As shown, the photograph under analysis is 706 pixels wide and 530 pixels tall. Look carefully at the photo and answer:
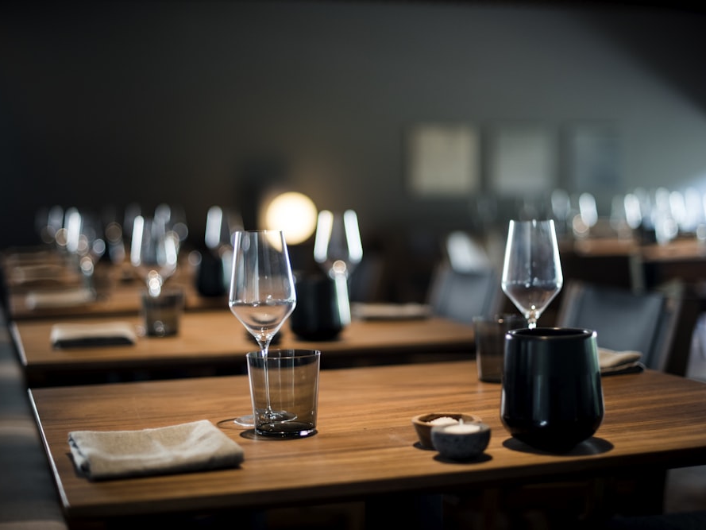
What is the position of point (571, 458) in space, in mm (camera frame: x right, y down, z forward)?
(245, 216, 1085)

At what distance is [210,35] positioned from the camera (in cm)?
903

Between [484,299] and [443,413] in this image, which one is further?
[484,299]

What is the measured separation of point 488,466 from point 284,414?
1.01ft

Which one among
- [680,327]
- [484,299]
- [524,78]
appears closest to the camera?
[680,327]

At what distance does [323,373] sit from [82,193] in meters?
7.23

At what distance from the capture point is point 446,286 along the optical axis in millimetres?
3276

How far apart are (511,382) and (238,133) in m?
8.16

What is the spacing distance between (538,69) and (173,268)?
824 cm

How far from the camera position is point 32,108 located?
845 cm

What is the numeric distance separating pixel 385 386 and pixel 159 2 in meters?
7.91

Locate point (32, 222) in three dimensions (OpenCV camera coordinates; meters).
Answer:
(-2.80, -0.38, 8.43)

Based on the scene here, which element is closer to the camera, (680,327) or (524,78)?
(680,327)

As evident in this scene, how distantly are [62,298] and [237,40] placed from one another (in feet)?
20.7

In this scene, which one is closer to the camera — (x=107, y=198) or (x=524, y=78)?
(x=107, y=198)

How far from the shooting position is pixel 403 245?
8.85 metres

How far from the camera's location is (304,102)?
30.6 feet

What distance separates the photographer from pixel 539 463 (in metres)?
1.07

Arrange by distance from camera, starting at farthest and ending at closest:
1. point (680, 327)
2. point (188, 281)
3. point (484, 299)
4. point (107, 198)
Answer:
point (107, 198), point (188, 281), point (484, 299), point (680, 327)

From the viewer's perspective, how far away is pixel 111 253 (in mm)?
5866

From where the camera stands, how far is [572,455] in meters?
1.10

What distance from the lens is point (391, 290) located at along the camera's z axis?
822 cm

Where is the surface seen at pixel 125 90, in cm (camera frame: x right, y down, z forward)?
(-207, -158, 873)
